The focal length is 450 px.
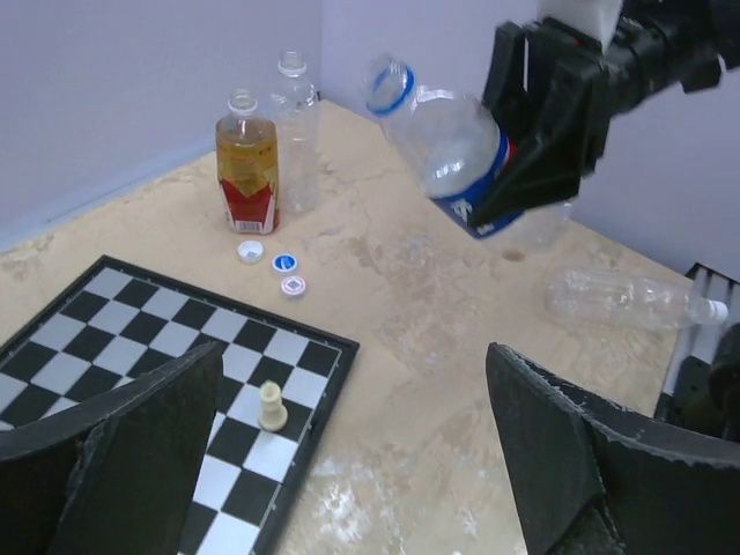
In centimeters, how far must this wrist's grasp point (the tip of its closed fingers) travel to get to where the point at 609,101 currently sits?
23.4

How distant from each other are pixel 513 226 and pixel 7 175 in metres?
0.573

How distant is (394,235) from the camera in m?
0.629

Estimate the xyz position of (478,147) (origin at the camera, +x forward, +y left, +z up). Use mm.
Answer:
(276, -62, 82)

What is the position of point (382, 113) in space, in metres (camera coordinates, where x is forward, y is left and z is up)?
(0.248, -0.003, 0.092)

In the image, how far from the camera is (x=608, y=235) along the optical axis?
71.8cm

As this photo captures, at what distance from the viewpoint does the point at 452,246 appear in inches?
24.76

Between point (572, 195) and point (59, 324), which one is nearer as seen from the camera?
point (572, 195)

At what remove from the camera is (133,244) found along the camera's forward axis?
558 mm

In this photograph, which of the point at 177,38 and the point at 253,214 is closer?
the point at 253,214

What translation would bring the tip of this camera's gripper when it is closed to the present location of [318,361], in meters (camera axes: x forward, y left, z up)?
(0.307, 0.051, -0.056)

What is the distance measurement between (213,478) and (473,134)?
330 mm

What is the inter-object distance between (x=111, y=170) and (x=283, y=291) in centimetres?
32.9

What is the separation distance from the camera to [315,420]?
1.354ft

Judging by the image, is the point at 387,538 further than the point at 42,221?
No

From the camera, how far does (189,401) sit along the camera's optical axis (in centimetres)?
12.1

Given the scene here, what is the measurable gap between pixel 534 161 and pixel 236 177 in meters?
0.363

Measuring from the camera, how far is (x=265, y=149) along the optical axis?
51.0 centimetres

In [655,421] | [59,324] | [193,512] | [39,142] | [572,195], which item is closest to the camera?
[655,421]

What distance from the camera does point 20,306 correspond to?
0.476m

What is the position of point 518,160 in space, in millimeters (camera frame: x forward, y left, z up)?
(295, -93, 80)

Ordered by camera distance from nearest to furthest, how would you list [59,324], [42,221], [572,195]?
[572,195] → [59,324] → [42,221]

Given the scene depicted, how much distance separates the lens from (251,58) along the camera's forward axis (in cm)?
72.7

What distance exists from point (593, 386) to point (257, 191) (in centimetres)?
45.2

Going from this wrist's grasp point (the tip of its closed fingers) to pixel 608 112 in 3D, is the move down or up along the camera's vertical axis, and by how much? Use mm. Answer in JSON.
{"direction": "up", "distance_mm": 129}

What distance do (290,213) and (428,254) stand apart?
0.201 m

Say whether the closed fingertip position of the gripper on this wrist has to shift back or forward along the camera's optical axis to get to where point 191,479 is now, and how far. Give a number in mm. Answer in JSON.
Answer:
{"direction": "back", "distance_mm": 26}
